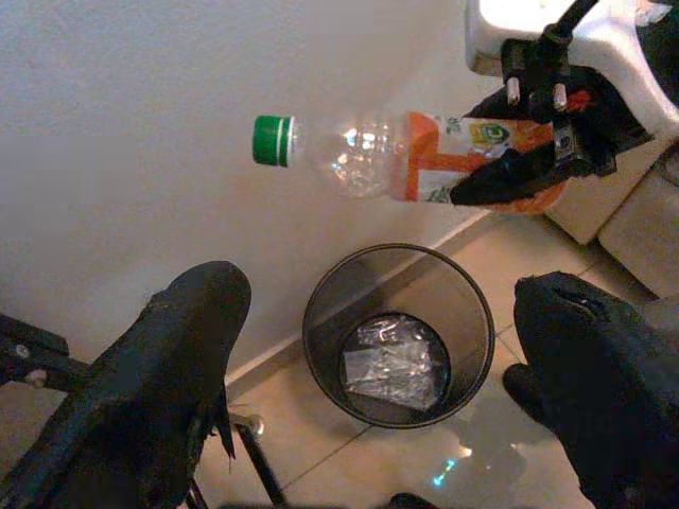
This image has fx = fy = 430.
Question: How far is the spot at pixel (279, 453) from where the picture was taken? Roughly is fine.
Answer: About 0.75 m from the camera.

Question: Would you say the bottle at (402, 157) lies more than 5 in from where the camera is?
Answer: Yes.

